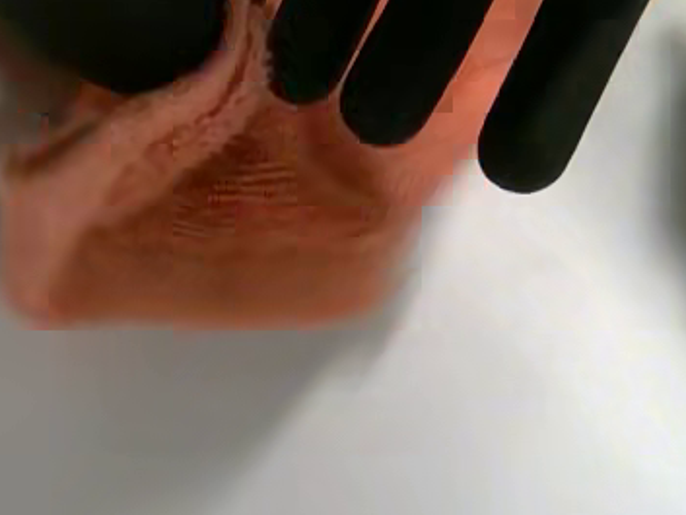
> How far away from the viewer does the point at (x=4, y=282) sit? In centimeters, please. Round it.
12 centimeters.
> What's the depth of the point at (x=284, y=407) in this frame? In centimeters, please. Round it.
The depth is 14 centimeters.
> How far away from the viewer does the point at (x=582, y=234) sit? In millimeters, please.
The point at (x=582, y=234) sits about 236 millimeters away.
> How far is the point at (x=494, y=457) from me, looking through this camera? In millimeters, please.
The camera is 167 millimeters from the point at (x=494, y=457).
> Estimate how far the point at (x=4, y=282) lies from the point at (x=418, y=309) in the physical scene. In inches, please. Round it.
Best guess: 4 inches.
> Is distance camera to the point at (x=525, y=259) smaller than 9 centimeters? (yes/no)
no
